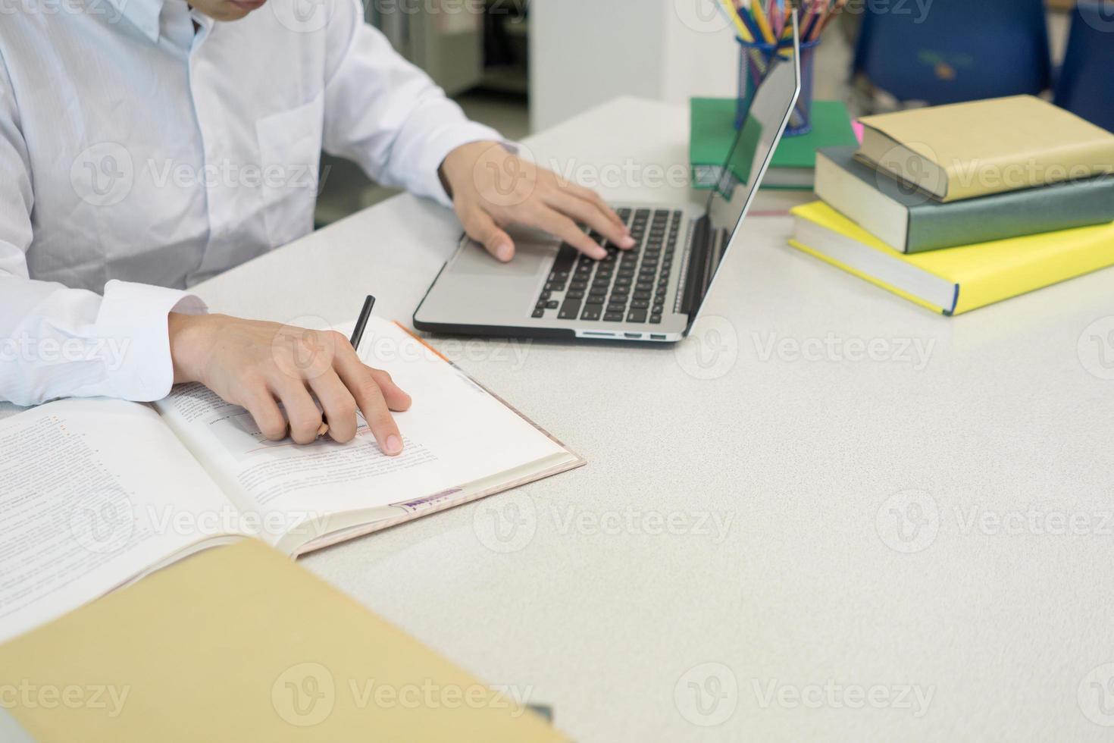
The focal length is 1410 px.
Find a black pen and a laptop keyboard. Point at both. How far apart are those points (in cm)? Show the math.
Black pen: at (355, 346), depth ≈ 99.0 cm
Laptop keyboard: at (616, 274), depth ≈ 109.6 cm
Difference across the image ≈ 19.7 cm
Depth difference = 109.6 - 99.0 = 10.6 cm
Straight-line distance = √(difference across the image² + depth difference²) = √(19.7² + 10.6²) = 22.4 cm
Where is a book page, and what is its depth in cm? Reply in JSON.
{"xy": [358, 465], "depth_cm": 88.2}
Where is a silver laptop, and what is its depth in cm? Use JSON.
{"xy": [621, 277], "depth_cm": 109.2}
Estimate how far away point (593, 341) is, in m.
1.029
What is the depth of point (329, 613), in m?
0.778
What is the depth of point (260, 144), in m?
1.285
